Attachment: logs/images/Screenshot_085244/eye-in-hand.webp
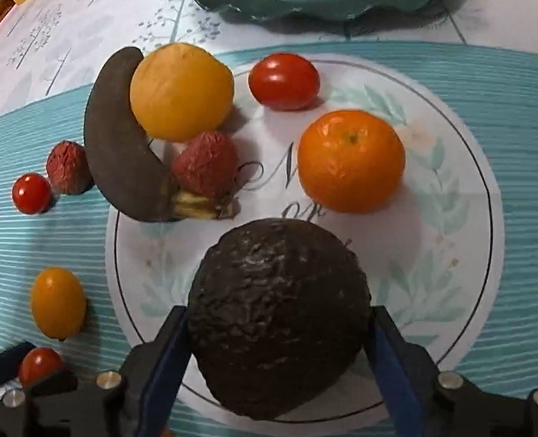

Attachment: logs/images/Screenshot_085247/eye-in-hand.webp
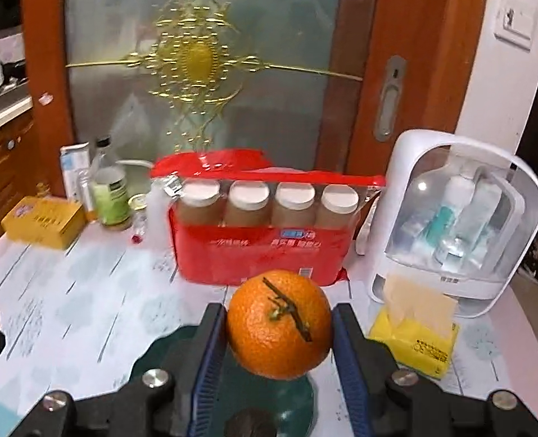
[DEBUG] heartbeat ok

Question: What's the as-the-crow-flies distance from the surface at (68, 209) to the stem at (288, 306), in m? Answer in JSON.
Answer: {"value_m": 0.684}

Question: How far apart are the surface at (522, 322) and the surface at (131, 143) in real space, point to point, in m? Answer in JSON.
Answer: {"value_m": 0.900}

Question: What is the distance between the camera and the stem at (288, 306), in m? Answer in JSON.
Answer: {"value_m": 0.111}

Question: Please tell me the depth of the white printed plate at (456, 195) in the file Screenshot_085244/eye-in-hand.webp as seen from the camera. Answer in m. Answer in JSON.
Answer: {"value_m": 0.146}

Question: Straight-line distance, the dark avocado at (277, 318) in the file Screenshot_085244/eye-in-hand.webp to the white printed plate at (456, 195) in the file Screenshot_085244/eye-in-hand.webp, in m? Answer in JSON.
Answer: {"value_m": 0.110}

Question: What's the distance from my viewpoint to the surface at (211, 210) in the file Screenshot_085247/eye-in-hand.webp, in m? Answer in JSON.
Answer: {"value_m": 0.478}

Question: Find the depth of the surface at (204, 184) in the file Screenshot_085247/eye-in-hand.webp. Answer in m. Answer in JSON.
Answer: {"value_m": 0.470}

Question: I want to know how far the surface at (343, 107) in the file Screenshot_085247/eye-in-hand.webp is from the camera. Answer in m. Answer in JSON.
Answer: {"value_m": 0.609}

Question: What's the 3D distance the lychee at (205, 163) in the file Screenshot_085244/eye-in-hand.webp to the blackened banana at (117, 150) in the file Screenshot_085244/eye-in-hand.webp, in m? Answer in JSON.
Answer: {"value_m": 0.050}

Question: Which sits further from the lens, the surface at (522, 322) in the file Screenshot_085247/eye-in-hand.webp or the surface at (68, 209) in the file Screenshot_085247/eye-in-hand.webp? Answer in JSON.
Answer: {"value": "surface at (68, 209) in the file Screenshot_085247/eye-in-hand.webp"}

